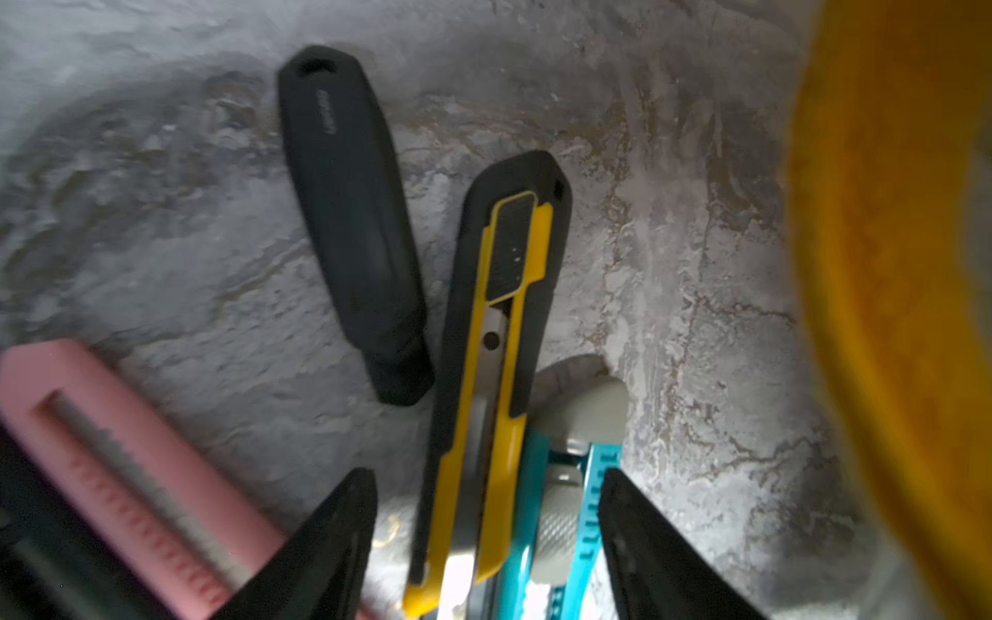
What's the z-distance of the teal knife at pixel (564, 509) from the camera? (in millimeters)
I'd say 108 mm.

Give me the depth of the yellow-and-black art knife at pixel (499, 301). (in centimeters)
That's 10.5 cm.

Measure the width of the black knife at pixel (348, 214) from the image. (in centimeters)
Something like 3.0 cm.

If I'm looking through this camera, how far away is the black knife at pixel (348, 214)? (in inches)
4.1 in or so.

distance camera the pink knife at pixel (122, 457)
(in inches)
That's 4.0 in.

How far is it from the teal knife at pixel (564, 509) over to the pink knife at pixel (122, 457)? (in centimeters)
My estimate is 13.1 cm.

